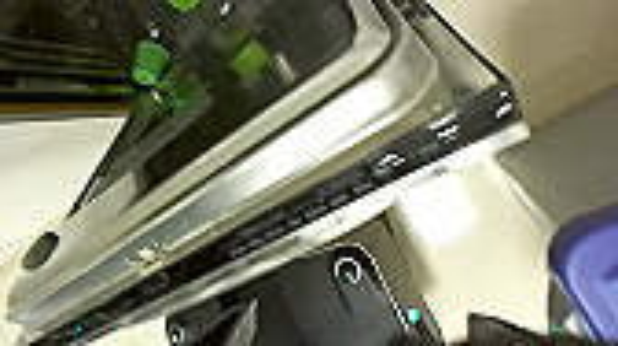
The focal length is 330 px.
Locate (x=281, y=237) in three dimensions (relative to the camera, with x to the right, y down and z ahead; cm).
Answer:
(-2.2, 5.3, 27.2)

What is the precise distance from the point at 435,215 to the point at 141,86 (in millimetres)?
776

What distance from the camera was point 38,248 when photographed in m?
0.378

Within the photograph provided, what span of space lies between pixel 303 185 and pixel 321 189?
1.5 centimetres

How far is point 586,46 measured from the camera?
0.678m

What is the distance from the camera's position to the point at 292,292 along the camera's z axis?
706mm

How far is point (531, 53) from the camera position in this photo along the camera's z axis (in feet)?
2.331

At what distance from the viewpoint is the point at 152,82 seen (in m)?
0.748

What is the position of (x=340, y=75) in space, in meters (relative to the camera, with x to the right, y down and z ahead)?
(0.019, -0.057, 0.196)

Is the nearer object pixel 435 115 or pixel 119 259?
pixel 435 115

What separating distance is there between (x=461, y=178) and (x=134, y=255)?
73.3 centimetres

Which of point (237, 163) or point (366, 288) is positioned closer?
point (237, 163)

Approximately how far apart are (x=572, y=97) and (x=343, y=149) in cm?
73.0

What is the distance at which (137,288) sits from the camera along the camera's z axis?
304mm

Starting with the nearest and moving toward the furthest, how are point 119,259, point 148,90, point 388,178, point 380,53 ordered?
point 380,53 < point 388,178 < point 119,259 < point 148,90

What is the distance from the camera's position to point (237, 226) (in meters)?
0.256

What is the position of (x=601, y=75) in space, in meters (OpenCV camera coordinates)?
(0.599, -0.200, 0.677)

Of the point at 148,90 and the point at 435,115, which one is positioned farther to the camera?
the point at 148,90

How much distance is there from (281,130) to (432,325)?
64.1 centimetres

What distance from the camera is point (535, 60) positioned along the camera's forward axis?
27.95 inches

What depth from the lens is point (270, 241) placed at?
274 millimetres

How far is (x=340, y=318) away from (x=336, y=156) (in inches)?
21.66

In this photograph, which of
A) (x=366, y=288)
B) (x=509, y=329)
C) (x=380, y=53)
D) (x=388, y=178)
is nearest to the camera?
(x=509, y=329)
